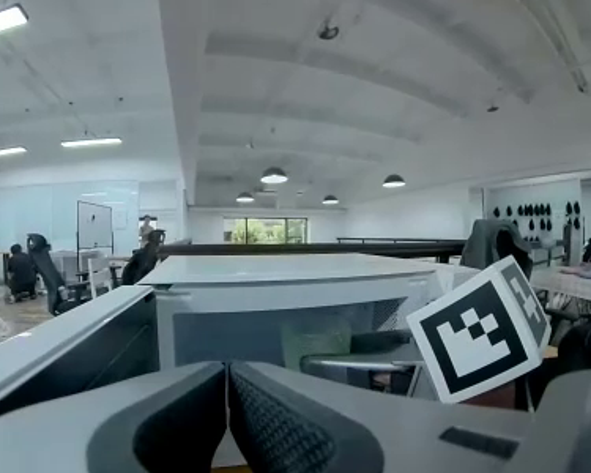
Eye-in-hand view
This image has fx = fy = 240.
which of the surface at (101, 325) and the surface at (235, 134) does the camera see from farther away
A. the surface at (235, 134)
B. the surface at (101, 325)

A. the surface at (235, 134)

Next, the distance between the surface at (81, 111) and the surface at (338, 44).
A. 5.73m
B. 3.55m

A. 5.73m

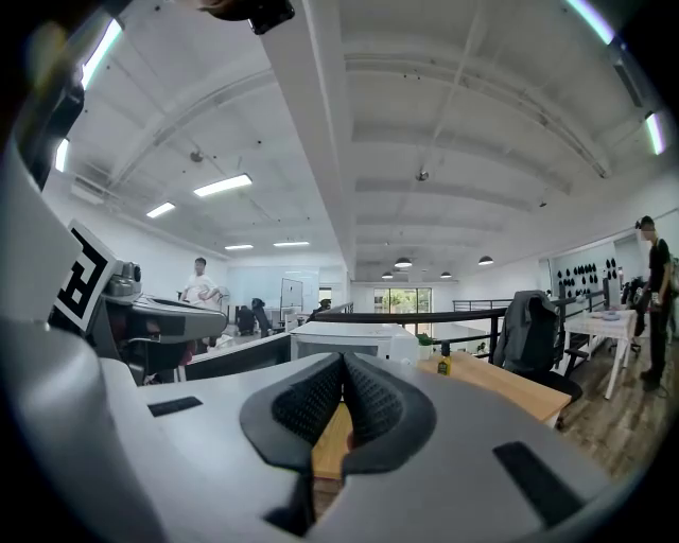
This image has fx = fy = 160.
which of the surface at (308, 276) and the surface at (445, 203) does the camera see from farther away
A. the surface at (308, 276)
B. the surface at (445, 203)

A. the surface at (308, 276)

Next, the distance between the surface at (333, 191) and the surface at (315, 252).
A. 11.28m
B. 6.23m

B. 6.23m

